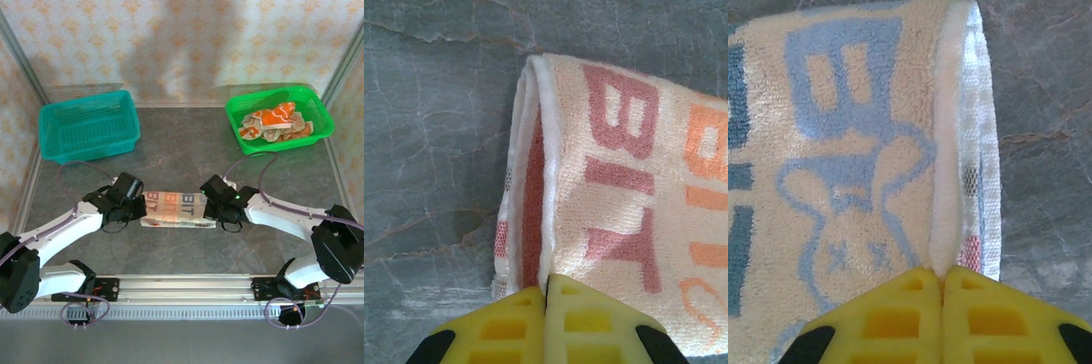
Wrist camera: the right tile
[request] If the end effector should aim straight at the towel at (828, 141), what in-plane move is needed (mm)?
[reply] 37 mm left, 24 mm up
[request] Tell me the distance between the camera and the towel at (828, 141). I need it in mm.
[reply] about 115 mm
